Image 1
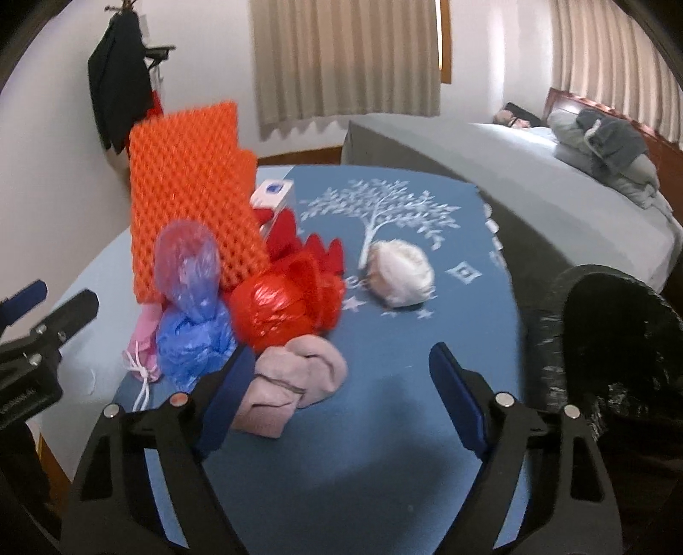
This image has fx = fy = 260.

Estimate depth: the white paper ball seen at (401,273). 0.178 metres
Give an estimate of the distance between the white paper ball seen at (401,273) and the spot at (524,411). 0.128 metres
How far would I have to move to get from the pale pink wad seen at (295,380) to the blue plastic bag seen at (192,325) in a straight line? 0.079 metres
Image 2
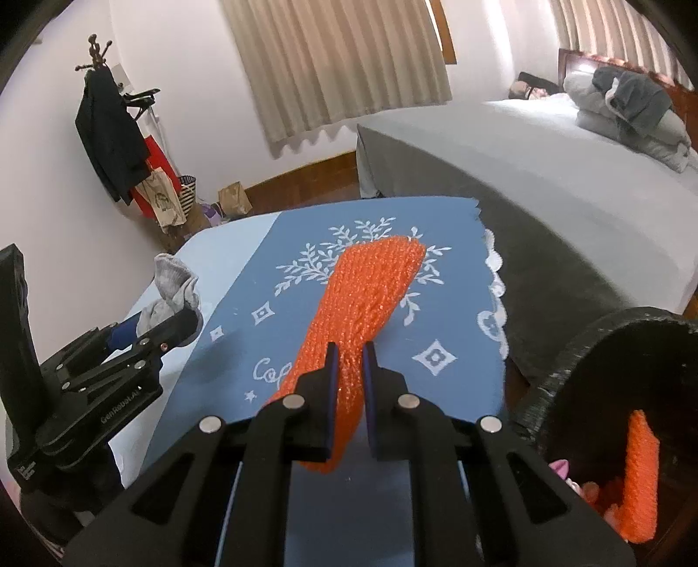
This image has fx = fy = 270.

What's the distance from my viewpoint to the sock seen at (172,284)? 0.154 metres
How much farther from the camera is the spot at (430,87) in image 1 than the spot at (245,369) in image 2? 1.449 metres
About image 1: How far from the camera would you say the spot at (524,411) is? 0.060 metres
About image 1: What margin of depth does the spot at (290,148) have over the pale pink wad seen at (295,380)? 1.798 metres
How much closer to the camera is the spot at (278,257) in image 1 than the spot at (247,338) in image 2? 0.077 metres
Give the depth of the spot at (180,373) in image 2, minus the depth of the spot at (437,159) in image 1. -0.494 metres
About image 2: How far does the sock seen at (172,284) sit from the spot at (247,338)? 0.127 metres
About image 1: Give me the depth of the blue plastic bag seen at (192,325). 0.147 metres
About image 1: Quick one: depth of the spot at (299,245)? 0.199 metres
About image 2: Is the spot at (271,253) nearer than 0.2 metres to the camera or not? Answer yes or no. No
